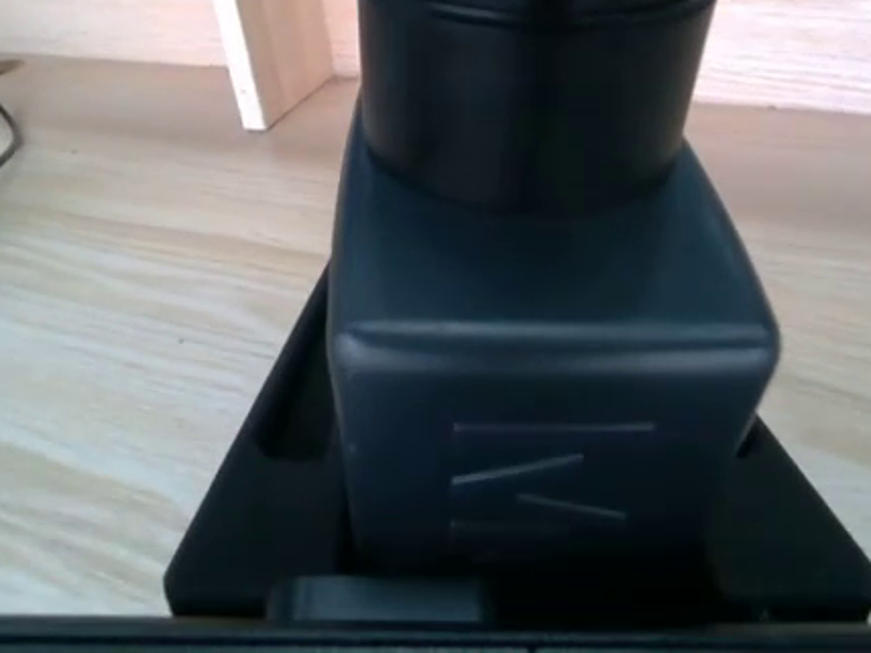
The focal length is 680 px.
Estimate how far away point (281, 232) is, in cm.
34.9
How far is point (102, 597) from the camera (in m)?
0.204
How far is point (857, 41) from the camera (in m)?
0.370
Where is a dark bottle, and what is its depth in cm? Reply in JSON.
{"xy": [552, 326], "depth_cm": 5.7}
